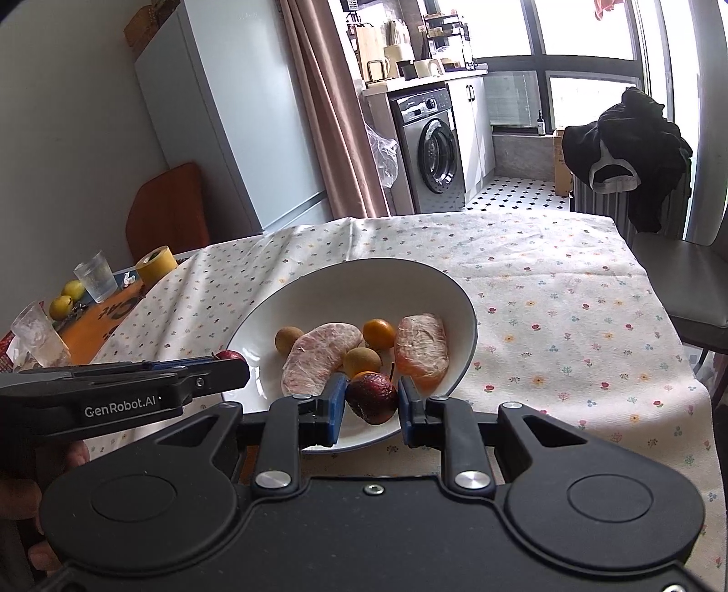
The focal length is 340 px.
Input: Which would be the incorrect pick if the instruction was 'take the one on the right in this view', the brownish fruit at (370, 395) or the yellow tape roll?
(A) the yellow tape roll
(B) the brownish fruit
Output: (A) the yellow tape roll
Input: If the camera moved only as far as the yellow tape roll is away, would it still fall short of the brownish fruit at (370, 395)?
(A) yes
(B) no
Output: (B) no
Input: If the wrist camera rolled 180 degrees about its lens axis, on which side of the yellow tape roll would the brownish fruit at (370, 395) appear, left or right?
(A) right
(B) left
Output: (B) left
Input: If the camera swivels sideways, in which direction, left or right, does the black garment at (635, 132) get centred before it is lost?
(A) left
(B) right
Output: (B) right
